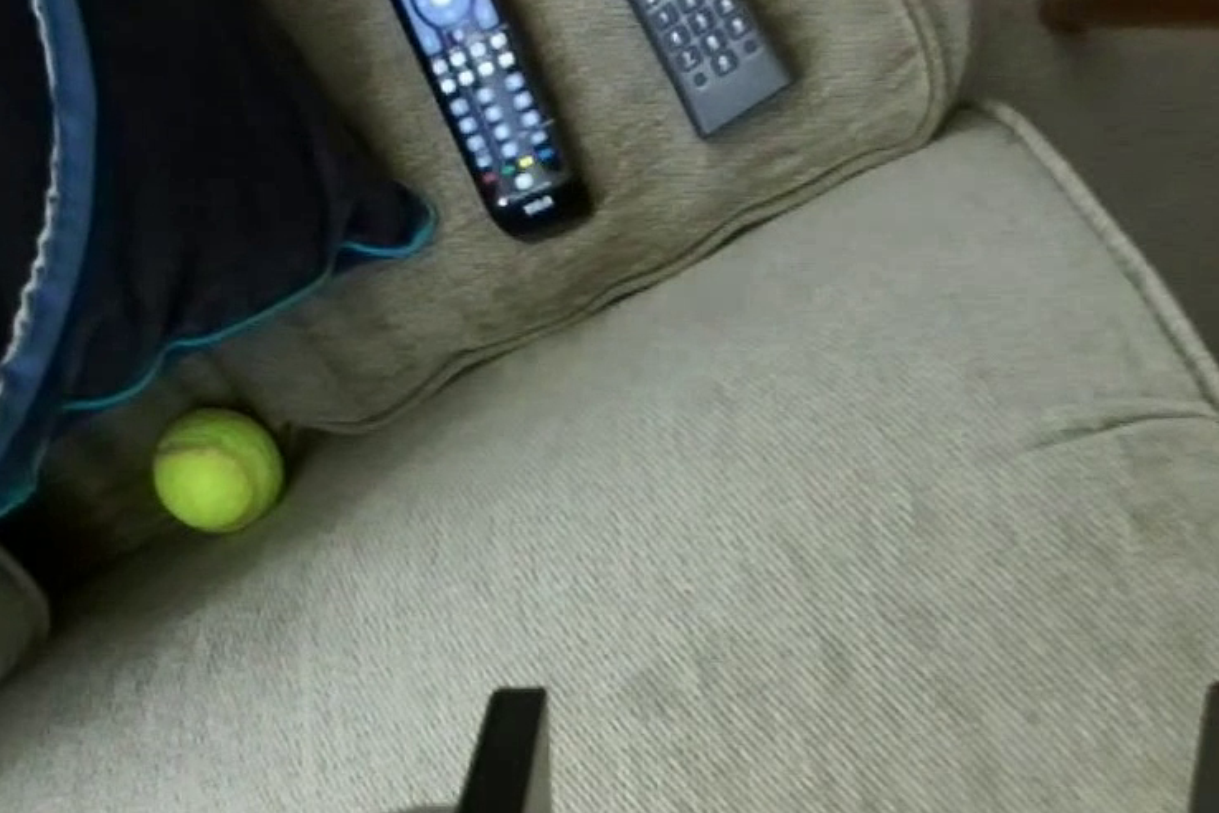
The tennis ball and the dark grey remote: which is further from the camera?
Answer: the tennis ball
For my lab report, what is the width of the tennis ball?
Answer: ~6.7cm
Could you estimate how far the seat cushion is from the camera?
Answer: ~58.3cm
